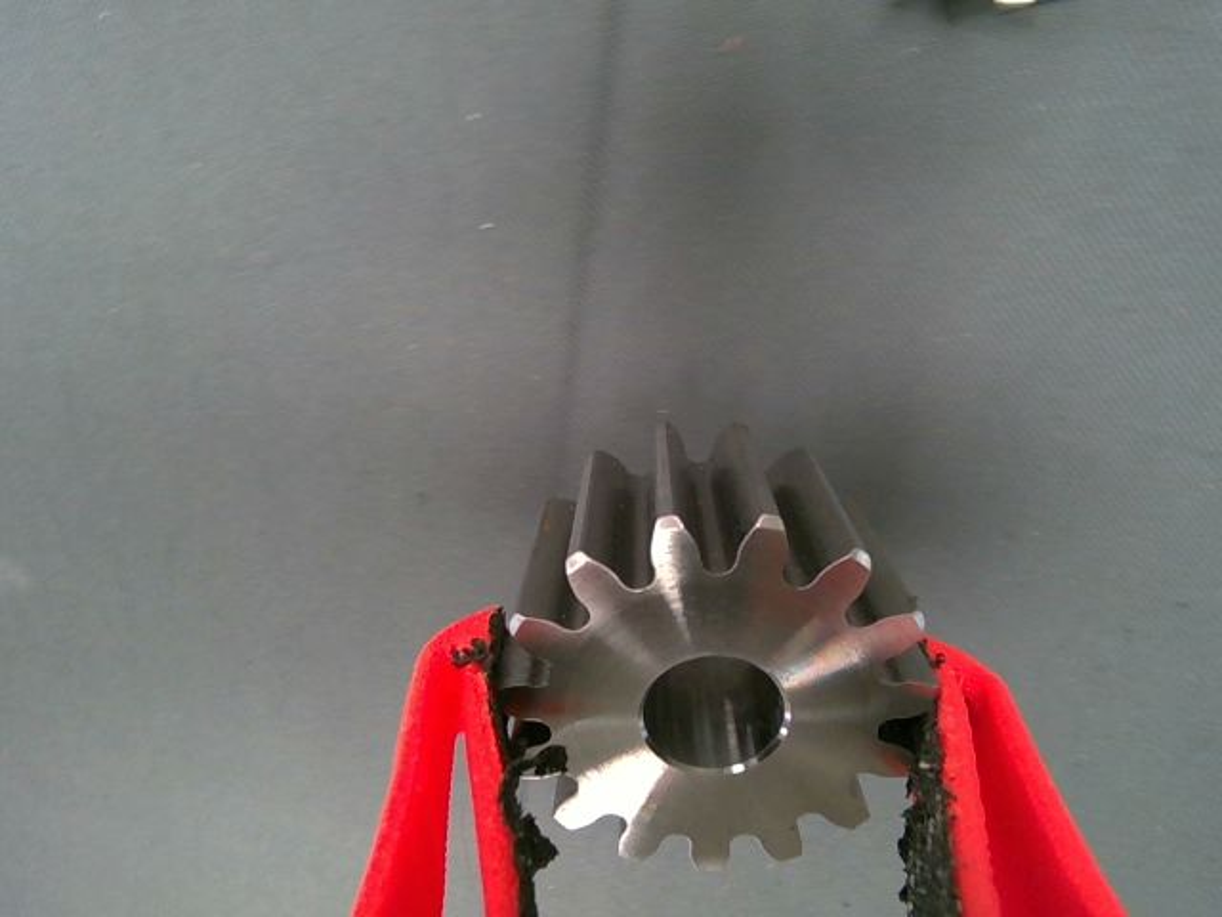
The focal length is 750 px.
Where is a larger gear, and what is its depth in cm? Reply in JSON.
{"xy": [713, 669], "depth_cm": 8.6}
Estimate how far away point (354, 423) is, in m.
0.154
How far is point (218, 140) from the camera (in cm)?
13.2
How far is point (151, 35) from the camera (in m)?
0.125
